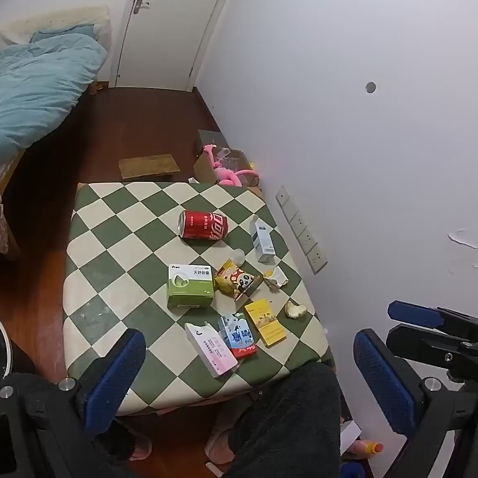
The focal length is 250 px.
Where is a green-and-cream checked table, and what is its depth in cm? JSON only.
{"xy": [110, 241], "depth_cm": 51.1}
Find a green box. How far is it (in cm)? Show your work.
Pixel: (191, 286)
Edges: (167, 285), (213, 286)
Size in pixels = √((213 − 167)² + (286 − 285)²) = 46 px
Actual size ≈ 8.8 cm
Distance = focal length × actual size ÷ size in pixels = 250 × 8.8 ÷ 46 = 47.8 cm
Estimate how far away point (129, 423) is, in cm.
61.6
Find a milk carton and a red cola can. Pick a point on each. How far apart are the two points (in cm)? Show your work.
Milk carton: at (240, 334), depth ≈ 47.5 cm
Red cola can: at (203, 225), depth ≈ 56.8 cm
Difference in the image plane ≈ 23.9 cm
Depth difference = 56.8 − 47.5 = 9.3 cm
Distance = √(difference in the image plane² + depth difference²) = √(23.9² + 9.3²) = 25.6 cm
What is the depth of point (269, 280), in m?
0.593
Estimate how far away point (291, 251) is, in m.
1.128
